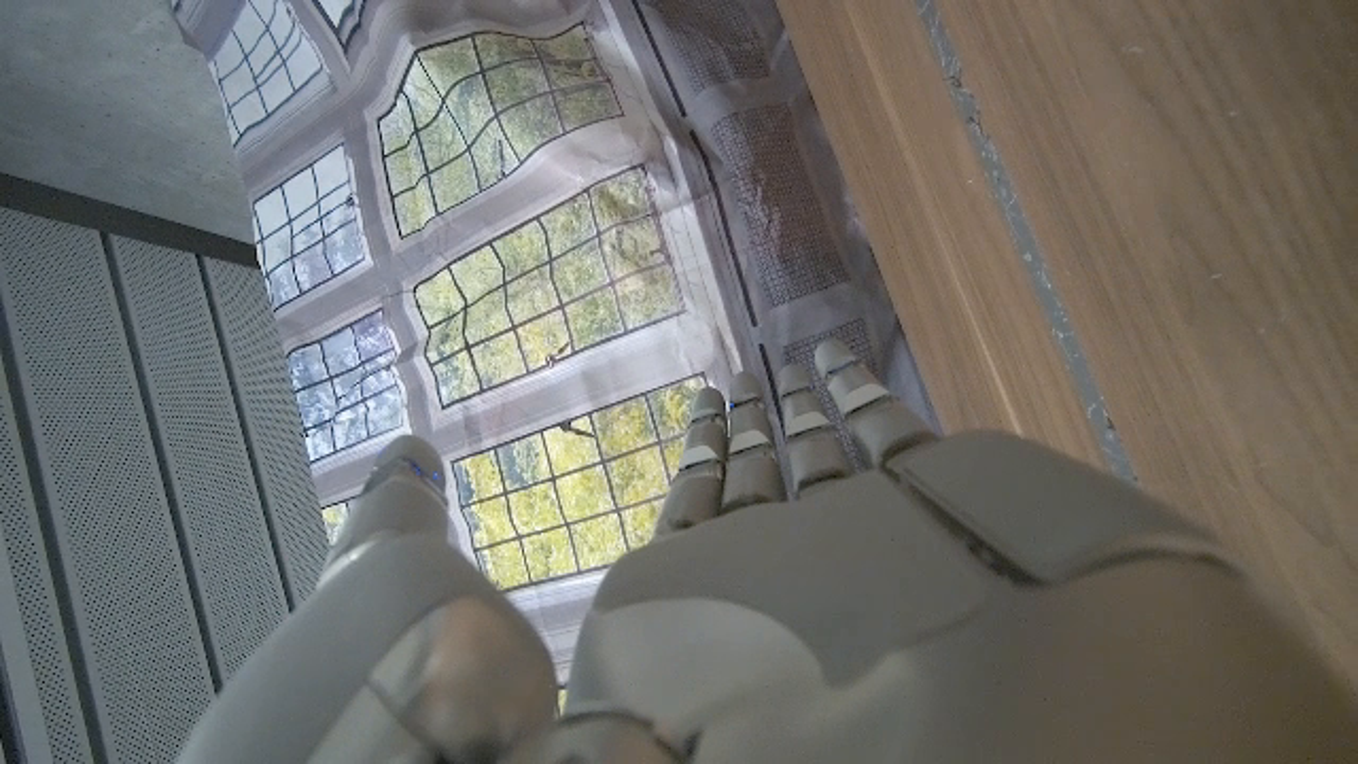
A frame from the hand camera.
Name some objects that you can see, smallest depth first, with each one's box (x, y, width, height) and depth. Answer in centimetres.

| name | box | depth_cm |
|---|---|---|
| brown wooden panel | [781, 0, 322, 465] | 36.0 |
| grey perforated panel | [713, 106, 134, 200] | 51.1 |
| grey perforated panel | [783, 318, 98, 151] | 51.4 |
| grey perforated panel | [645, 0, 125, 93] | 55.0 |
| grey perforated panel | [112, 240, 174, 439] | 117.6 |
| grey perforated panel | [204, 261, 125, 342] | 138.5 |

